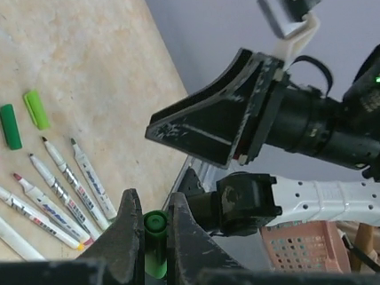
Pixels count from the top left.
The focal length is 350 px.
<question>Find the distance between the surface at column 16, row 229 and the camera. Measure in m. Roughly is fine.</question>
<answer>0.29 metres</answer>
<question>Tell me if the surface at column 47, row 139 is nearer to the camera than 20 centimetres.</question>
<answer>No</answer>
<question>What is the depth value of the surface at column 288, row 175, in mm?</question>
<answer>824 millimetres</answer>
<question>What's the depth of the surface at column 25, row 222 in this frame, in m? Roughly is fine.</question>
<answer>0.30 metres</answer>
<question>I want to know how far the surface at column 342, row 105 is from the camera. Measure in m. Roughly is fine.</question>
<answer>0.31 metres</answer>
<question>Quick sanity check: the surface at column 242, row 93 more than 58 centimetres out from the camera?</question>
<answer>No</answer>
